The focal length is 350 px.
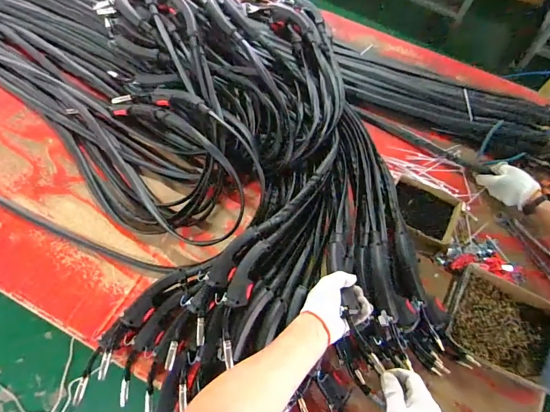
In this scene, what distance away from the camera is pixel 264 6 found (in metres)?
1.146

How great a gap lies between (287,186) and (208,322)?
0.381 meters

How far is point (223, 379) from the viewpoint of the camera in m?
0.467

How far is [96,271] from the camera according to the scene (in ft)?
2.797

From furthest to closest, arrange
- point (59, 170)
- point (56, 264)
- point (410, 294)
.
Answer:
point (59, 170)
point (56, 264)
point (410, 294)

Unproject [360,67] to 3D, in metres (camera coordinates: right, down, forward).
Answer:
(0.261, -0.425, 1.106)

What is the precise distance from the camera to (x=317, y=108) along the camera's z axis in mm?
957

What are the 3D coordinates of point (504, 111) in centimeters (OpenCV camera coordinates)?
(60.3, -24.7, 94.3)

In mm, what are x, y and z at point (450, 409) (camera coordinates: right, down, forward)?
(379, 441, 750)

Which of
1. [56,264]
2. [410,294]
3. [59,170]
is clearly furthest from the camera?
[59,170]

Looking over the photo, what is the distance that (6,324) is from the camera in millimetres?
1485

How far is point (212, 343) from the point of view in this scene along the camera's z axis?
710 mm

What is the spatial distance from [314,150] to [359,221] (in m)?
0.219

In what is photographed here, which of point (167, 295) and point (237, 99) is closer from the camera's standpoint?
point (167, 295)

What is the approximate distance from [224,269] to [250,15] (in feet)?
2.782

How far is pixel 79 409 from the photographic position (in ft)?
4.622

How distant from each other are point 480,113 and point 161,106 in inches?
34.13

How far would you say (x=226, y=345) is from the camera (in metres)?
0.692

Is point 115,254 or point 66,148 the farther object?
point 66,148

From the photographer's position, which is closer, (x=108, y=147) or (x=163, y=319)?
(x=163, y=319)

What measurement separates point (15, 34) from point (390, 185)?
1276 millimetres

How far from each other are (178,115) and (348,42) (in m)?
0.640

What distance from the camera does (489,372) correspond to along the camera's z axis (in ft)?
2.519
